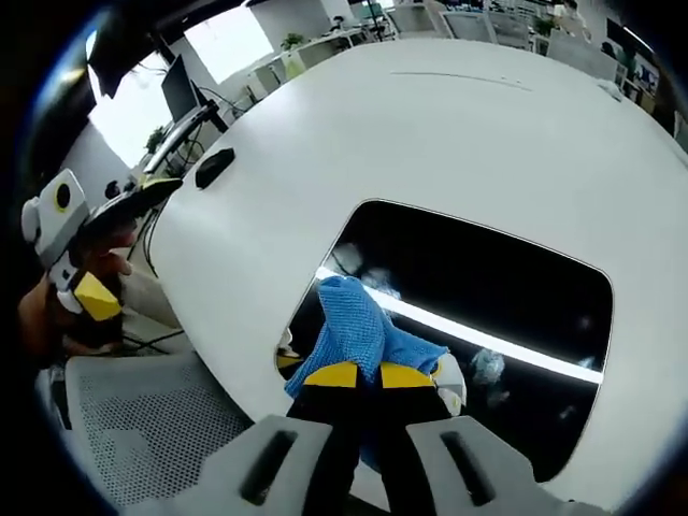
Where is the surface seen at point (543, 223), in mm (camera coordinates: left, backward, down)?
(-157, -137, -31)

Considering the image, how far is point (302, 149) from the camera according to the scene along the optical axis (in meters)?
0.29

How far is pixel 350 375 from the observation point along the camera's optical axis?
8.4 cm

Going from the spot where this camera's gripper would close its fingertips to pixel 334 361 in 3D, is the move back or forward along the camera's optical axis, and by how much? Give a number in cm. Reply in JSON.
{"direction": "back", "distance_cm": 2.4}

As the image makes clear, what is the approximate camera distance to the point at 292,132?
1.085 ft

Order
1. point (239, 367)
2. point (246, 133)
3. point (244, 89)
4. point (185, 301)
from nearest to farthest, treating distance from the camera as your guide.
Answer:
1. point (239, 367)
2. point (185, 301)
3. point (246, 133)
4. point (244, 89)

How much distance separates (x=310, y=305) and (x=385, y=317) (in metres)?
0.07

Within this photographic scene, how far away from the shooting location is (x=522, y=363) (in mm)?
99

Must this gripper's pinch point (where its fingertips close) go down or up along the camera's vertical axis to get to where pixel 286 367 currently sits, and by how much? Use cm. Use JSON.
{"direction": "down", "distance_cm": 2.4}

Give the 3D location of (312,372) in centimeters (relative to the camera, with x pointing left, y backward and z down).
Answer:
(2.2, -10.6, 5.8)

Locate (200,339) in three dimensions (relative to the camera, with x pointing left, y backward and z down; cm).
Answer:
(16.7, -19.3, 8.5)

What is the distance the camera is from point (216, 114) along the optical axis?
0.63 m

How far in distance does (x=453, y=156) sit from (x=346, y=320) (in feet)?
0.64

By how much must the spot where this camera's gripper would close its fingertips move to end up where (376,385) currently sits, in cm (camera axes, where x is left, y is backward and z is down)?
(0.2, 4.2, -0.2)

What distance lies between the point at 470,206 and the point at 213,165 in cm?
44.1

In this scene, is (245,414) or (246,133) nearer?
(245,414)

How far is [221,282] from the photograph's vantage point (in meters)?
0.22

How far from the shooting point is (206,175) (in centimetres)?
35.2

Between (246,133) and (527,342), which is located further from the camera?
(246,133)

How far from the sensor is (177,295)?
24.3cm

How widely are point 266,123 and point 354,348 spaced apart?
20.82 inches

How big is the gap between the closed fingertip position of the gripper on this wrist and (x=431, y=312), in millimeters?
45

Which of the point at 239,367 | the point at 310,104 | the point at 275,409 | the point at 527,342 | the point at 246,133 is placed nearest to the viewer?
the point at 527,342

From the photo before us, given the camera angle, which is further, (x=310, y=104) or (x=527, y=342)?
(x=310, y=104)

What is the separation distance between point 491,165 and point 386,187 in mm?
112

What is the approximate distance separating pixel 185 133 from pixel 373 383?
0.84 metres

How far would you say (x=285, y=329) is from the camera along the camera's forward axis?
165 mm
